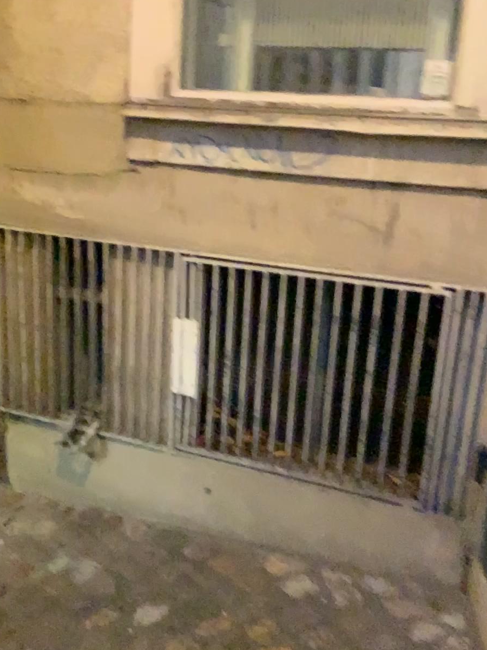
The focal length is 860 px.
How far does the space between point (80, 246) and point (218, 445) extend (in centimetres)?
73

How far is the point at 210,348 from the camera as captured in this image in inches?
101

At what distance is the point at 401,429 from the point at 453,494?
0.22 meters

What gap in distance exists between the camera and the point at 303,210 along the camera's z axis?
88.8 inches

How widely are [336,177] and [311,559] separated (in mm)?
1049

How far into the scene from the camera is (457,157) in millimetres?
2053

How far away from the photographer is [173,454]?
8.52 feet

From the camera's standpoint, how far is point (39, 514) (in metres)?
2.72

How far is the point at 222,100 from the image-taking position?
2.31m

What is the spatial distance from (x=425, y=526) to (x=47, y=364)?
1.30m

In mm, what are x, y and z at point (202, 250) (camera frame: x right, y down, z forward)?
(-115, -204, 2409)

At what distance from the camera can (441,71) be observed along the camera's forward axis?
207 centimetres

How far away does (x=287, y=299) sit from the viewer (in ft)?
8.76

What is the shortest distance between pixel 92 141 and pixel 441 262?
3.47ft

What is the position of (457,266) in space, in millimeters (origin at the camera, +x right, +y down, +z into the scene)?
(514, -137, 2105)

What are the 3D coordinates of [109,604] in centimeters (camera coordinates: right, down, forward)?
(-35, 73, 222)

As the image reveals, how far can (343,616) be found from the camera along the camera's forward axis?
7.05 feet
